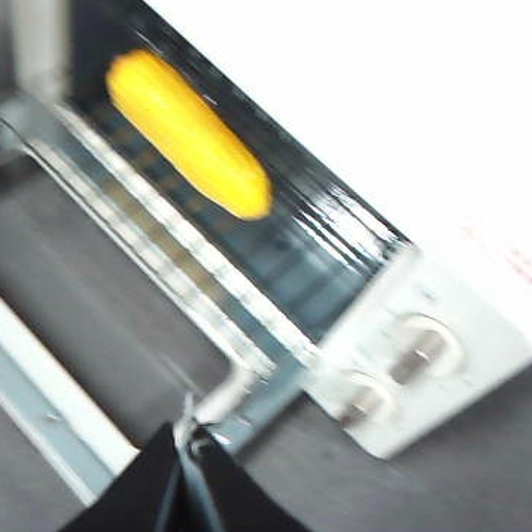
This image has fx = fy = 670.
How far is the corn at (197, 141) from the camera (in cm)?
44.4
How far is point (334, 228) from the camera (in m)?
0.51
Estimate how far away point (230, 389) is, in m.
0.43
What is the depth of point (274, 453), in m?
0.45
